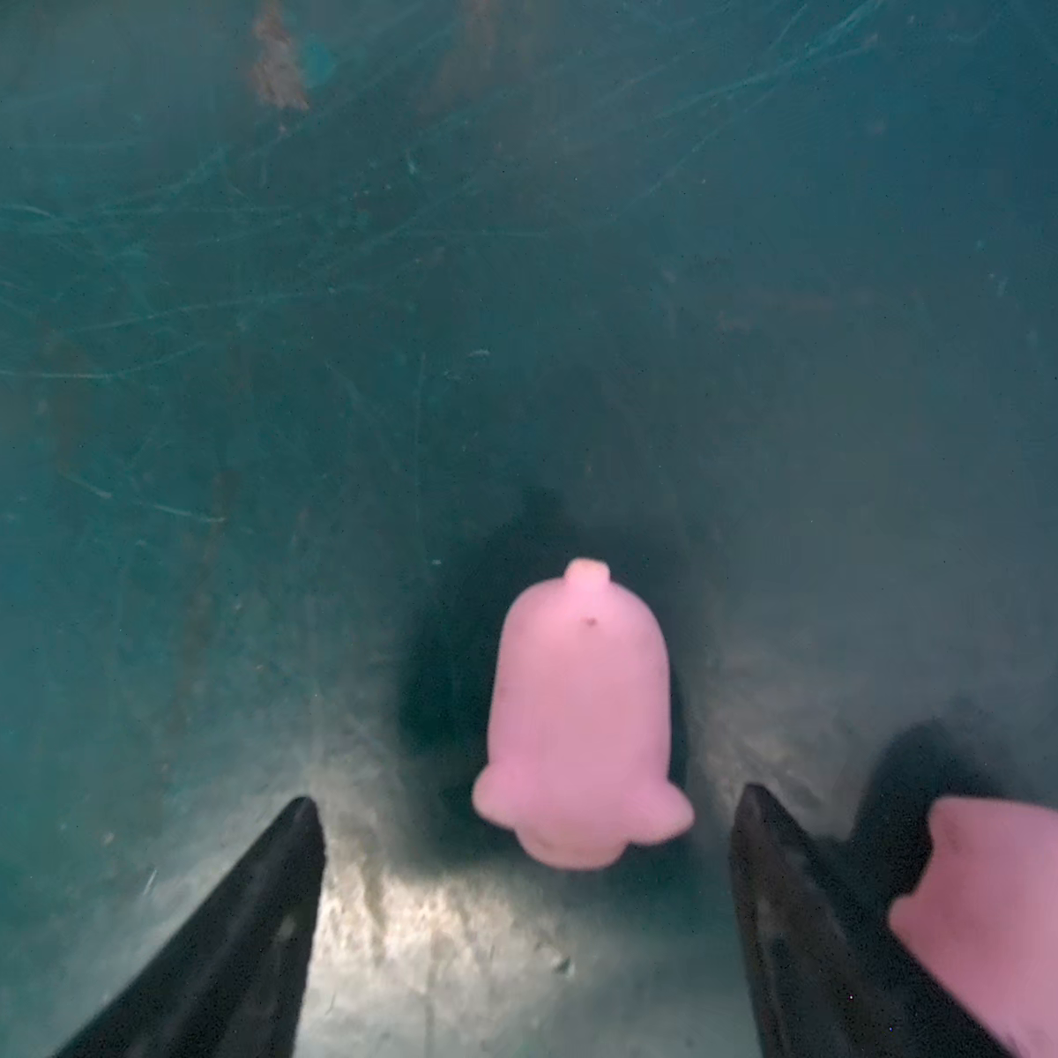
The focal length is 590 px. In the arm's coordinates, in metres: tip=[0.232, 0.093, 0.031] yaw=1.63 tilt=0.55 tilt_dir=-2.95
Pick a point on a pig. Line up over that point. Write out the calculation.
Pig: pixel (581, 724)
Going straight down, the gripper lands at: (503, 834)
Gap right in the picture: about 0.013 m
Gap up in the picture: about 0.017 m
Picture right, in the arm's axes = (cos(yaw), sin(yaw)) = (cos(1.63), sin(1.63)) = (-0.059, 0.998)
Picture up, in the arm's axes = (-sin(yaw), cos(yaw)) = (-0.998, -0.059)
Move = gap right * picture right + gap up * picture up = 0.013 * (-0.059, 0.998) + 0.017 * (-0.998, -0.059) = (-0.018, 0.012) m
Goal = tip + move = (0.232, 0.093) + (-0.018, 0.012) = (0.214, 0.105) m
Length of the move = sqrt((-0.018)^2 + 0.012^2) = 0.022 m
Lined up before the move (within 0.02 m)? 0.022 >= 0.02, so no
